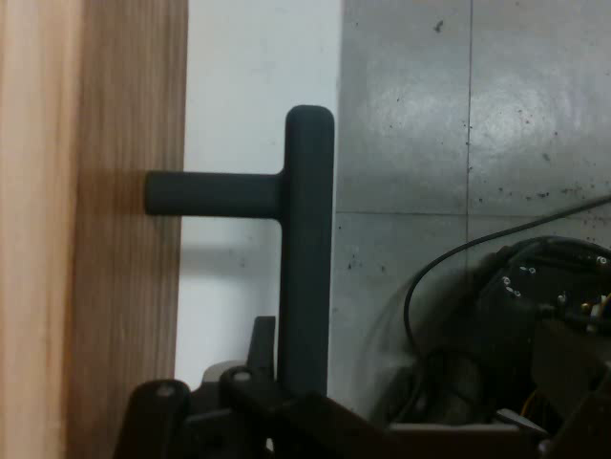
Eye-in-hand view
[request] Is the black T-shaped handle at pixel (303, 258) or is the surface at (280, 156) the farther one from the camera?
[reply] surface at (280, 156)
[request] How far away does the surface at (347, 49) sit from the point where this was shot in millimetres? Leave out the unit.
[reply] 825
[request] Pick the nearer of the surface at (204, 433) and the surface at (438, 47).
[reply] surface at (204, 433)
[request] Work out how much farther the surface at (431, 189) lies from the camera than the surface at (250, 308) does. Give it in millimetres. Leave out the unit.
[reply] 570
